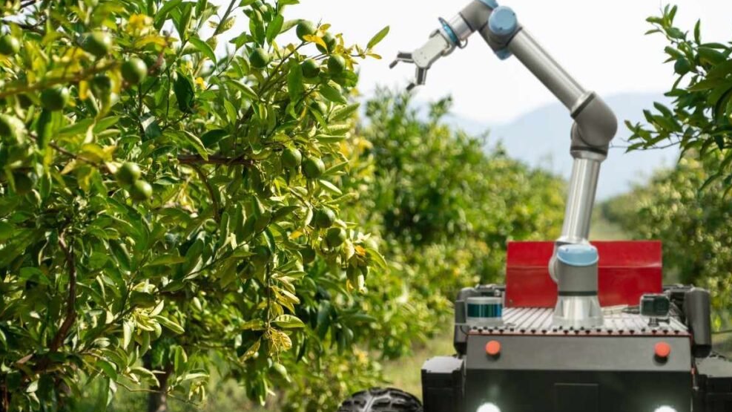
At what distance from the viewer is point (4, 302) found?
259cm

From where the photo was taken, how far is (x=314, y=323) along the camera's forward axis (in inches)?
154

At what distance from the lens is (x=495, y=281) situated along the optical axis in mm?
13176

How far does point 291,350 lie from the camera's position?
160 inches

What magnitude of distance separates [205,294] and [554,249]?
6.38ft

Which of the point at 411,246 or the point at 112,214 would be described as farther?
the point at 411,246

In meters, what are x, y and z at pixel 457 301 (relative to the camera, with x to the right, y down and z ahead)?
(0.43, 0.45, 4.48)

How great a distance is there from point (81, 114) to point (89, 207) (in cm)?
24

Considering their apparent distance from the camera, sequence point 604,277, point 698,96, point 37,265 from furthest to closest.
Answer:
point 604,277
point 698,96
point 37,265

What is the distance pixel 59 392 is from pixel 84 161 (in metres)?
1.29

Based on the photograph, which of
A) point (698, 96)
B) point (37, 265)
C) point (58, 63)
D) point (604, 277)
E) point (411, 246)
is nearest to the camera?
point (58, 63)

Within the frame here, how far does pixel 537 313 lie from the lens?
4.80 meters

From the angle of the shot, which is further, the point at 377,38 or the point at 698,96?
the point at 698,96

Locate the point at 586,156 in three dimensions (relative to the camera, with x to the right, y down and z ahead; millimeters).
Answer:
(1123, -253, 4898)

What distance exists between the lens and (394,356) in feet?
24.4

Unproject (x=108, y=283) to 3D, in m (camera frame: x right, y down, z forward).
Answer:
(-0.72, 0.22, 2.70)

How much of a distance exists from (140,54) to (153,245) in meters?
0.57

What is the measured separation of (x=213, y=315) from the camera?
13.6 feet

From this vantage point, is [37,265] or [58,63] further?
[37,265]

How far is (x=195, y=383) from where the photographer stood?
2933 millimetres

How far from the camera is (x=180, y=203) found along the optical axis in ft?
11.5

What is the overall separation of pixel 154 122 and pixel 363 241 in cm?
74

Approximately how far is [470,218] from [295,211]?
796cm
